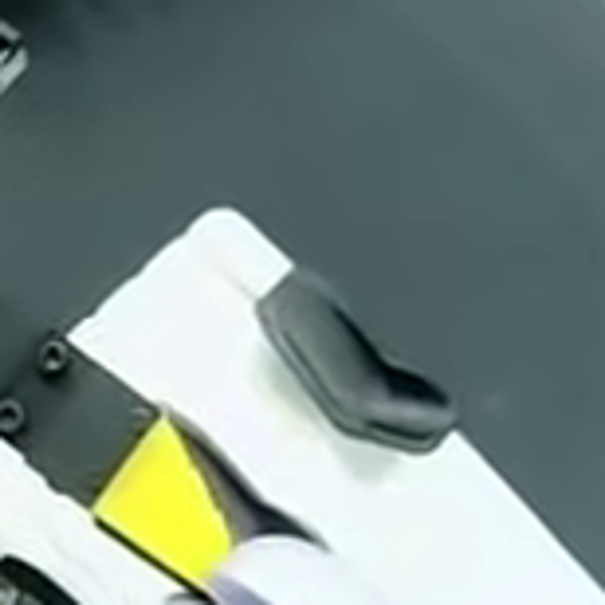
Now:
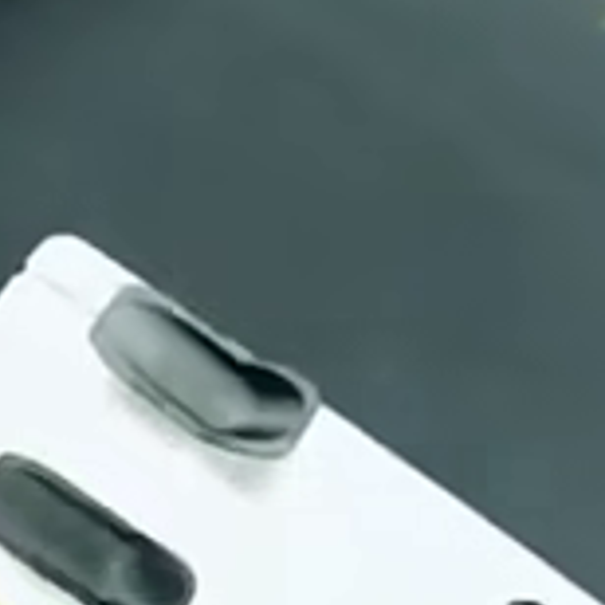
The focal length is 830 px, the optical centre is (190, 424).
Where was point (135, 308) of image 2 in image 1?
[303, 292]
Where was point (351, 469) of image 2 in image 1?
[460, 481]
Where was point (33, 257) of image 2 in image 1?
[194, 224]
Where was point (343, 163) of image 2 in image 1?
[483, 198]
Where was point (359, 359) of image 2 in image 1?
[475, 382]
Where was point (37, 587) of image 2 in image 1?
hidden
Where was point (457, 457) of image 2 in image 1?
[548, 488]
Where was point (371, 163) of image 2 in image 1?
[507, 203]
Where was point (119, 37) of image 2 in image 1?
[294, 36]
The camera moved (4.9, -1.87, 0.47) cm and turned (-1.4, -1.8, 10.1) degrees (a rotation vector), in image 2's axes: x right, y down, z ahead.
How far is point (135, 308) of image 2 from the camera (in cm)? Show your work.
In image 1: (303, 292)
Lens distortion: small
Without the rotation = (303, 292) rotated by (1.4, 1.8, -10.1) degrees = (303, 250)
Shift in x = 303 - 135 = 168 px
Pixels from centre = 303 - 190 = 113 px
Depth = (focal length × move right - pixels from centre × move ahead) / shift = (830 × 4.9 - 113 × 0.47) / 168 = (4067 - 53.11) / 168 = 4013.89 / 168 = 23.9 cm
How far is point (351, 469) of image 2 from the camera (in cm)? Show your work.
In image 1: (460, 481)
Lens distortion: too large to triangulate
Depth ≈ 26.1 cm
